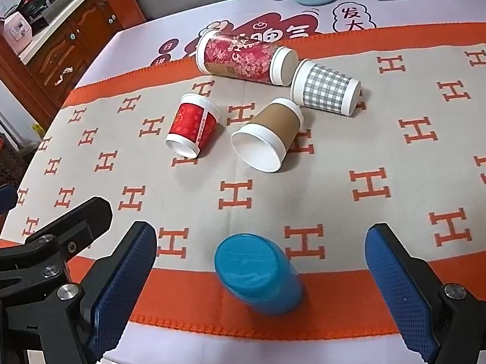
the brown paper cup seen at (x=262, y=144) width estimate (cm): 6.0
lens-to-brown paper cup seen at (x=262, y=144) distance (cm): 41.0
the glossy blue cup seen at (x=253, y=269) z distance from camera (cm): 24.9
